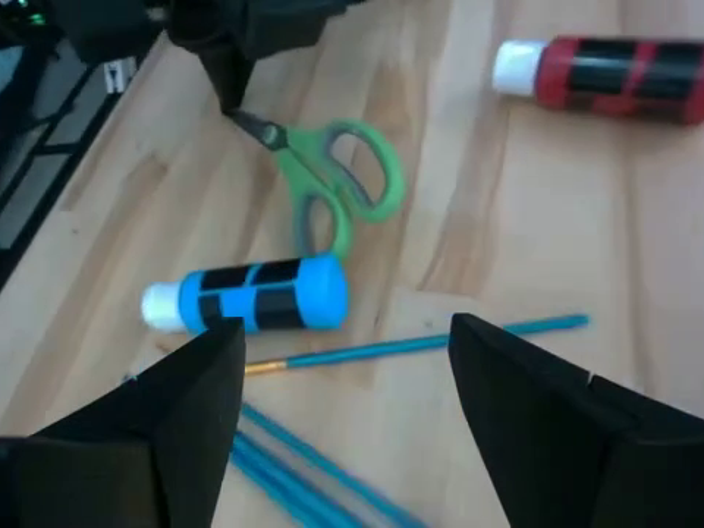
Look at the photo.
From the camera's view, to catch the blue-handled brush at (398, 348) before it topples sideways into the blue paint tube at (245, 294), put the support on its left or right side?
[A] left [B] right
A
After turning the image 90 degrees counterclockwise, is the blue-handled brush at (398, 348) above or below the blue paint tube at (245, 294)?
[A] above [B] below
A
